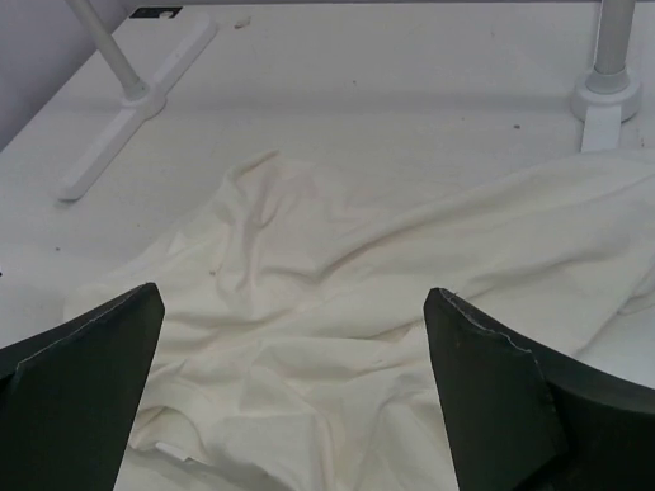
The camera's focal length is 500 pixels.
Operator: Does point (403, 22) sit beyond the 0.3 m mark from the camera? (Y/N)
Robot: Y.
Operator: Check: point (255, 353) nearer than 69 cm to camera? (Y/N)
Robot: Y.
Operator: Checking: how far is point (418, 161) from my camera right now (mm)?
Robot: Approx. 515 mm.
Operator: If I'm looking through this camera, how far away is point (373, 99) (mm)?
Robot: Approx. 589 mm.
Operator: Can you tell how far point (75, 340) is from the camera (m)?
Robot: Approx. 0.098 m.
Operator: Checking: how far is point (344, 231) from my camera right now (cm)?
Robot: Approx. 44.2 cm.
